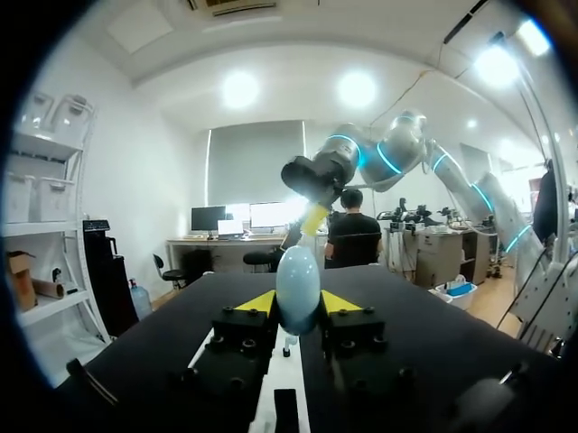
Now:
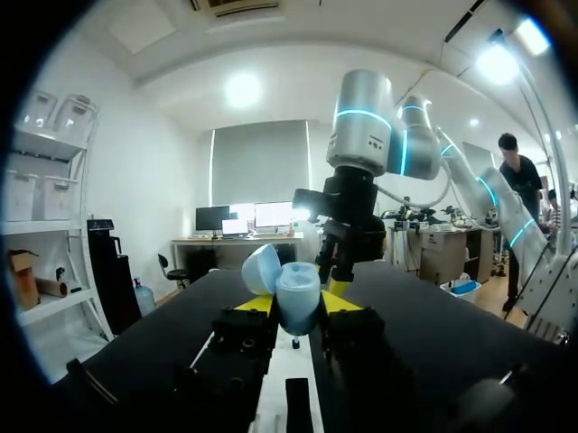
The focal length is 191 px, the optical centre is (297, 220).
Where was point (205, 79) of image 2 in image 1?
[202, 79]
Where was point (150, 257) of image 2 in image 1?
[145, 258]
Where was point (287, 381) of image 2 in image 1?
[275, 391]
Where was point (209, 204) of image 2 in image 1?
[205, 204]
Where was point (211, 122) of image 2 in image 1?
[208, 122]
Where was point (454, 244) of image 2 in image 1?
[450, 246]
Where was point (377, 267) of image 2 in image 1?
[371, 271]
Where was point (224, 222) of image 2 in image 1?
[220, 222]
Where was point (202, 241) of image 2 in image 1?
[198, 241]
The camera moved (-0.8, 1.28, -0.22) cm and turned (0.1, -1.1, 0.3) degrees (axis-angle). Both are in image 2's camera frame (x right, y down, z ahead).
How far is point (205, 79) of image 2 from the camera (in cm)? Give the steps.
In image 1: (202, 79)
Lens distortion: too large to triangulate
Estimated depth ≈ 147.0 cm
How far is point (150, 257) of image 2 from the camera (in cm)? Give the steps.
In image 1: (145, 258)
Lens distortion: too large to triangulate
Estimated depth ≈ 165.0 cm
